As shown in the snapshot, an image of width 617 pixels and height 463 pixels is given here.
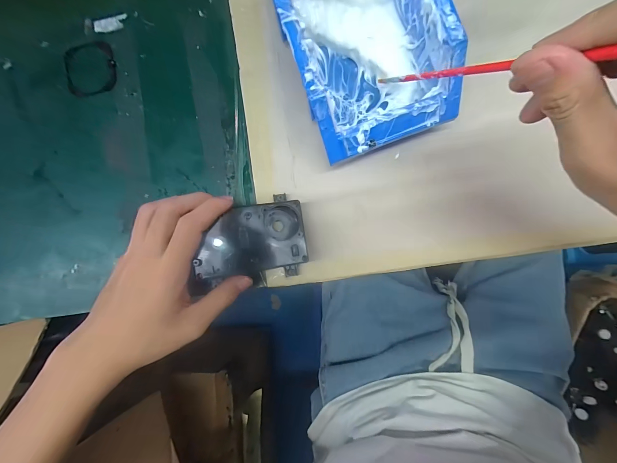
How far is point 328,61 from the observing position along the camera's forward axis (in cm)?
29.1

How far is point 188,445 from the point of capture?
0.55m

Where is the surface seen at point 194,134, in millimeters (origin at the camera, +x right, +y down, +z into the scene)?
(-126, -106, 306)

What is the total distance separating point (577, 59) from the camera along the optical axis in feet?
0.36

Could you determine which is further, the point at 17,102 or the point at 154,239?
the point at 17,102

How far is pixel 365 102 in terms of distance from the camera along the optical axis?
0.28m

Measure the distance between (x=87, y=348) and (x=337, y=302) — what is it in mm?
344

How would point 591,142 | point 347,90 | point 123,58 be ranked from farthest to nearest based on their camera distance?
point 123,58 > point 347,90 > point 591,142

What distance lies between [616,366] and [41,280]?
120.2 centimetres

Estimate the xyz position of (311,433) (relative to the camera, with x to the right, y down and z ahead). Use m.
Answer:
(0.005, 0.306, 0.420)

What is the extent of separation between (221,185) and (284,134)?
0.286 ft

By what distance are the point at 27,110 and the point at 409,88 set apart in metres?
0.46

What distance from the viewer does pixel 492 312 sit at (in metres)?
0.44

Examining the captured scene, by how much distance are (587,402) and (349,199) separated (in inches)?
36.16

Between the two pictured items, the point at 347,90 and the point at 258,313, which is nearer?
the point at 347,90

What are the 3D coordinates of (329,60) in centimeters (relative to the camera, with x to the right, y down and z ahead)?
(2.2, -17.9, 29.1)

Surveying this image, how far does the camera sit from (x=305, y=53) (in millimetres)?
218

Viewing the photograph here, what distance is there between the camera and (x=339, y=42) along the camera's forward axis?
27.4 centimetres

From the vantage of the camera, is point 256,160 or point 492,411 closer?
point 256,160

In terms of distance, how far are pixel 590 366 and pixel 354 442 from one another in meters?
0.79

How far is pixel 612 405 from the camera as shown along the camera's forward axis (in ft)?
2.46

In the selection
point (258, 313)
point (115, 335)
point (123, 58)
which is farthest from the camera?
point (258, 313)

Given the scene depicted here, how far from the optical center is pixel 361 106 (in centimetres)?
28.6
